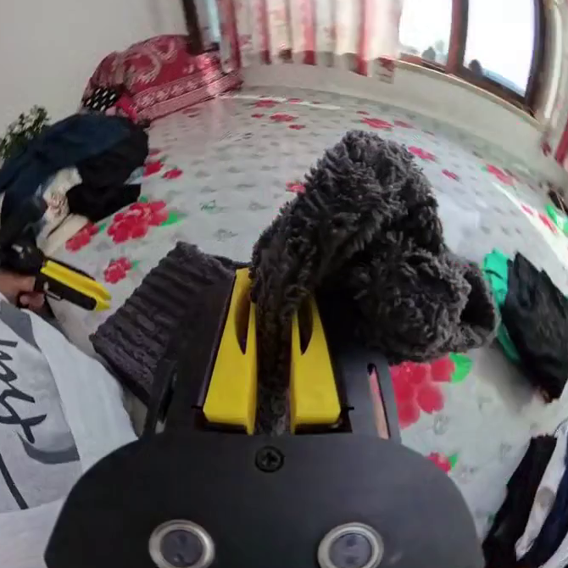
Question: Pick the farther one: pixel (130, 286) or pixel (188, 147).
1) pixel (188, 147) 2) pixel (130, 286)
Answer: 1)

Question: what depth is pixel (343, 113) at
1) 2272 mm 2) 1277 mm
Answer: 2)

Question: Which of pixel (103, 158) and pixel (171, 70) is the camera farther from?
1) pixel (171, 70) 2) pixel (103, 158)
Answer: 1)

